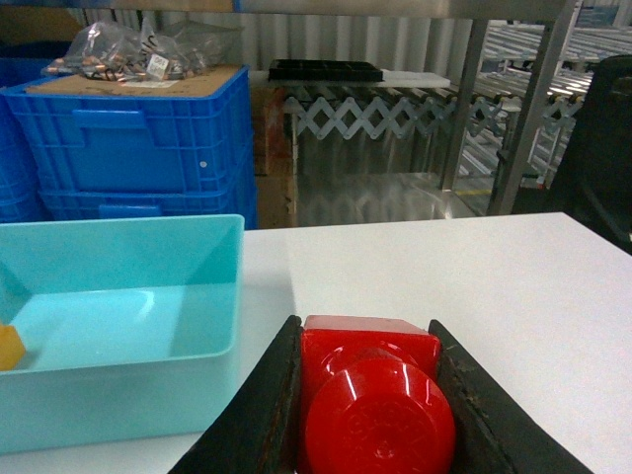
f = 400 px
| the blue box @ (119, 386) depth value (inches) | 11.6 |
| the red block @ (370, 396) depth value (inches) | 2.7 |
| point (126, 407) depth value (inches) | 12.3 |
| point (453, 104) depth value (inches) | 62.1 |
